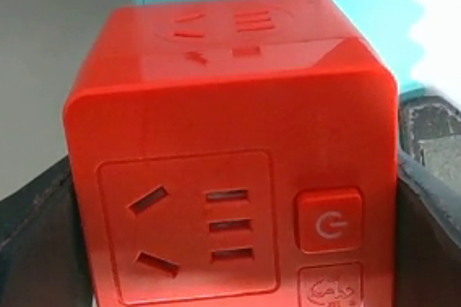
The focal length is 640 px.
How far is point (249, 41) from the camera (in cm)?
12.5
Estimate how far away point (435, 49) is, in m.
0.174
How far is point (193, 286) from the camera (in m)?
0.119
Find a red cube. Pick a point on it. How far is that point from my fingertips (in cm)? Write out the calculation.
Where the fingertips would meet: at (241, 159), depth ≈ 14.9 cm
Red cube: at (231, 125), depth ≈ 10.9 cm
Forward = object depth − fingertip depth = 10.9 − 14.9 = -4.0 cm
Right of the fingertips ≈ -0.2 cm
Down from the fingertips ≈ -1.1 cm
Straight-line distance = √(forward² + right² + down²) = √((-4.0)² + (-0.2)² + (-1.1)²) = 4.2 cm
